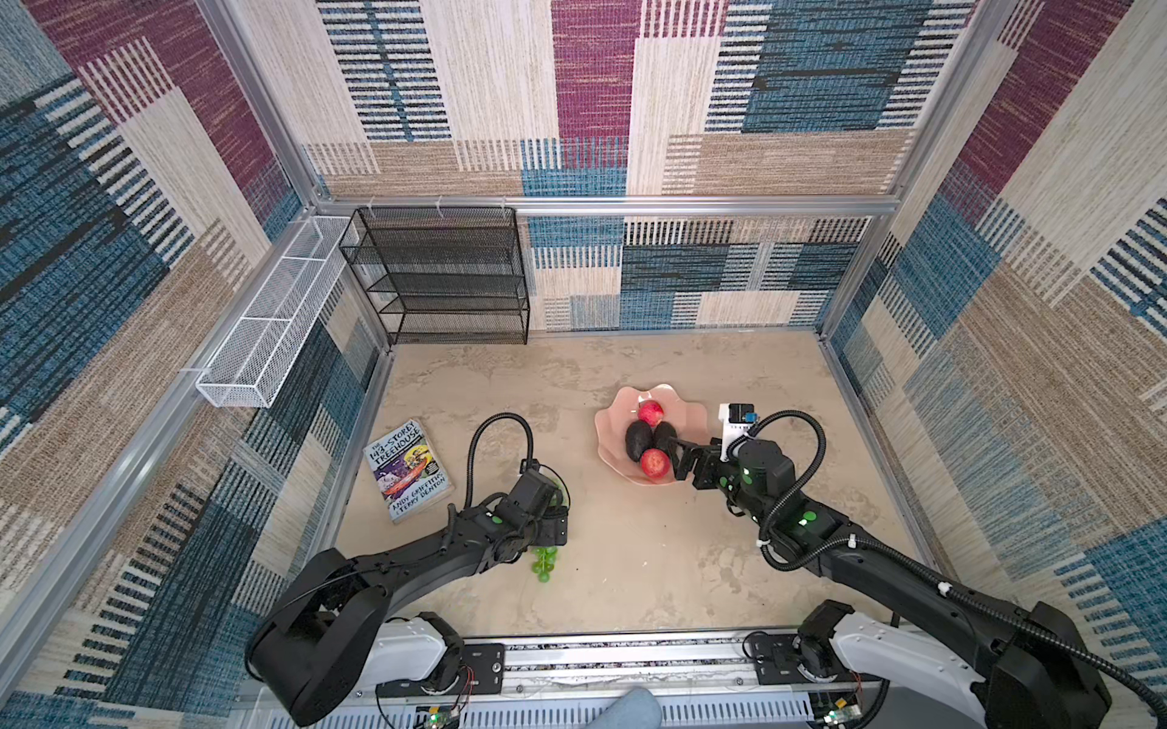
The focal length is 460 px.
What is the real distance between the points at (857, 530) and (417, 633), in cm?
57.3
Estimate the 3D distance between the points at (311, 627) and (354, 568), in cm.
6.3
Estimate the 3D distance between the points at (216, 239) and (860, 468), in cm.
125.0
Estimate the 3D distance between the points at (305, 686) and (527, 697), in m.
0.422
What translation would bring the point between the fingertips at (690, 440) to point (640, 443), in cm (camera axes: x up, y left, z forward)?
-2.4, 7.4, 13.5
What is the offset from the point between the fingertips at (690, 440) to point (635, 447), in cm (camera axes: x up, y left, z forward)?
-3.3, 8.3, 14.1
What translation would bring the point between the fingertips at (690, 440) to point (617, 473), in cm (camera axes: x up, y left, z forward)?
-7.9, 12.2, 9.9
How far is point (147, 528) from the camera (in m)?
0.594
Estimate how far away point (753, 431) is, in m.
0.693
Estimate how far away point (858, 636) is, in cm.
61.6
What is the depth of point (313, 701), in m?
0.410
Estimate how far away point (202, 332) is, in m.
0.685
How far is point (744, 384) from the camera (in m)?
1.132
